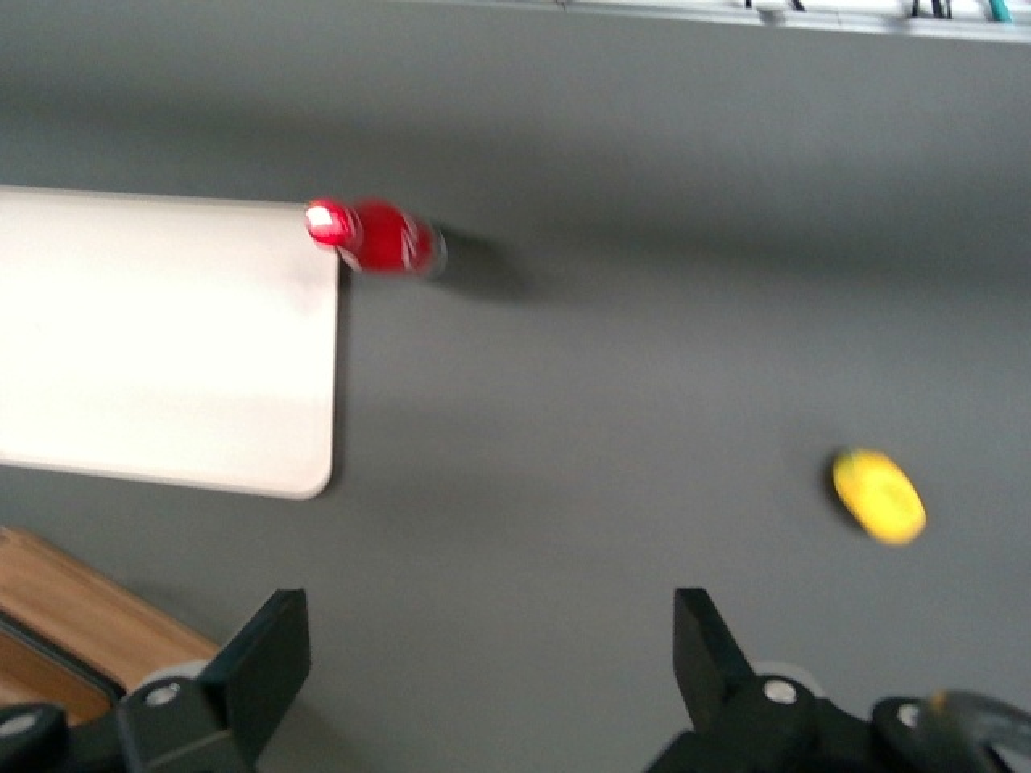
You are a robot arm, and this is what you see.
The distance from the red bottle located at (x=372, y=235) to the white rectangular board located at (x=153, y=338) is 31.6 cm.
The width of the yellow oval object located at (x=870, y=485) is 5.2 cm.
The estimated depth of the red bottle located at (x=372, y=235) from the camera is 41.3 cm.
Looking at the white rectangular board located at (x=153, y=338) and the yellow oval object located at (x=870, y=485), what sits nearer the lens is the yellow oval object.
